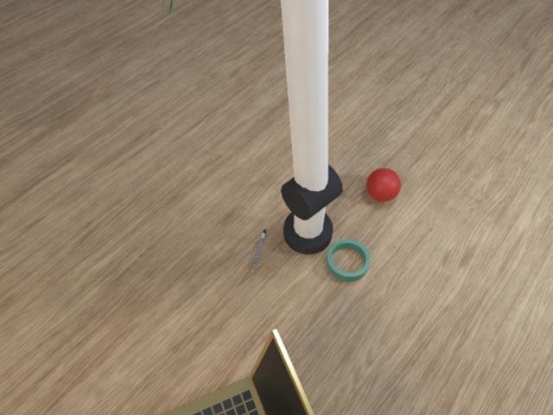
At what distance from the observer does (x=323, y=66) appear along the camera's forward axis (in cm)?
68.8

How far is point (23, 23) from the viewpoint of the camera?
1.575 metres

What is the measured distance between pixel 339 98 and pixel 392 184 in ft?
1.307

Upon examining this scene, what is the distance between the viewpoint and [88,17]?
5.233 feet

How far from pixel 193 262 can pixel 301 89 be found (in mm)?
492

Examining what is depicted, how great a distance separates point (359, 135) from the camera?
1.251m

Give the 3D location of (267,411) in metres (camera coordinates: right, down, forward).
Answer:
(-0.016, 0.362, 0.804)

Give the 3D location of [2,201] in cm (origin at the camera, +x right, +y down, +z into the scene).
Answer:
(-67.8, -1.4, 112.3)

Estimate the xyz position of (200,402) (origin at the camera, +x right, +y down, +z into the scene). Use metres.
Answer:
(-0.141, 0.358, 0.835)

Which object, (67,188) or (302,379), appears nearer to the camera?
(302,379)

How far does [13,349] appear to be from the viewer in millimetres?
906

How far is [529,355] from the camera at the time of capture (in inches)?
35.19

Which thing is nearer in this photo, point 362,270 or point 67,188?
point 362,270

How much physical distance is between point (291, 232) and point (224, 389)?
0.359 metres

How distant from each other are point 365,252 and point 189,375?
44.9cm

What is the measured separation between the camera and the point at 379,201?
1.091 m

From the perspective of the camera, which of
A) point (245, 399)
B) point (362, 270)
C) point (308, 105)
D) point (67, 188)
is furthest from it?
point (67, 188)

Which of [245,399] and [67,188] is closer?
[245,399]

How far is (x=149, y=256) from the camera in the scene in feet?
3.380

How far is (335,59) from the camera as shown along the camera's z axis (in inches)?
57.07

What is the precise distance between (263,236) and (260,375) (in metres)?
0.337

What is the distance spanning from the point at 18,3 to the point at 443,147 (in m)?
1.566

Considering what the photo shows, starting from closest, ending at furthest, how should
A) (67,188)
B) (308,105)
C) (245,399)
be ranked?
(308,105) < (245,399) < (67,188)
